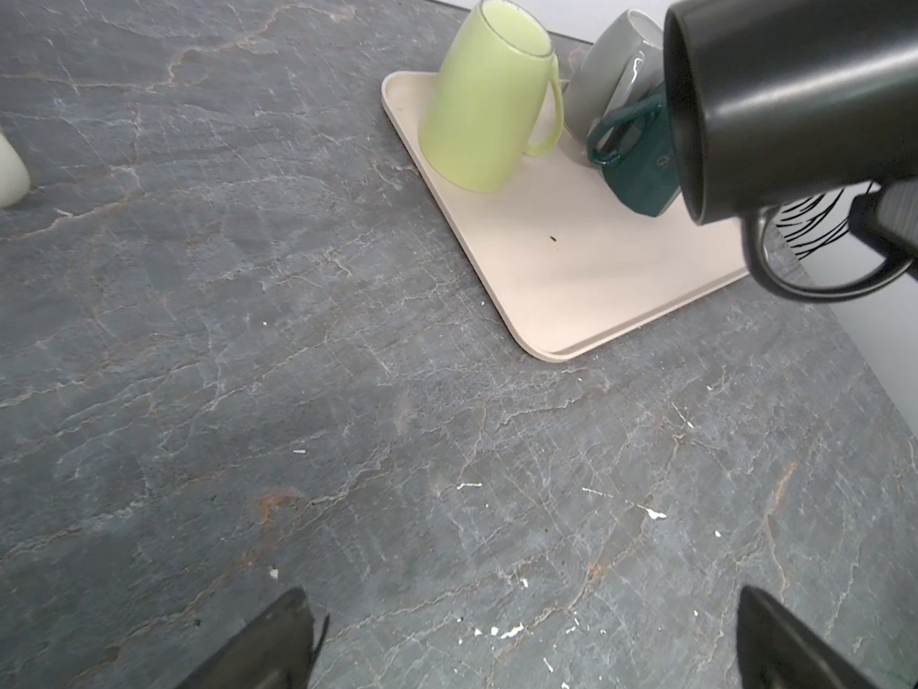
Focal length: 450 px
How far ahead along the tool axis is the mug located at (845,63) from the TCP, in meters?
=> 0.107 meters from the fingertips.
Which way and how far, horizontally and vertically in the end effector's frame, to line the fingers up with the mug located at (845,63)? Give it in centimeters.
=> It's 10.3 centimeters to the right and 9.8 centimeters up in the gripper's frame.
